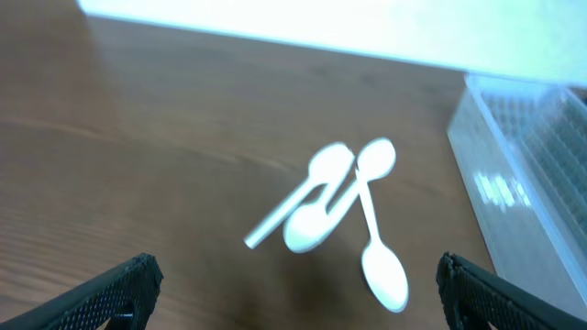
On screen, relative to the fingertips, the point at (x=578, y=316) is lower.
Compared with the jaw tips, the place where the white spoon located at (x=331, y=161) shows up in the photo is higher.
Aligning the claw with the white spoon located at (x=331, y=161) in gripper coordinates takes 4.5 cm to the right and 8.6 cm down.
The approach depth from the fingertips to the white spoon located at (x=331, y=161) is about 26.3 cm.
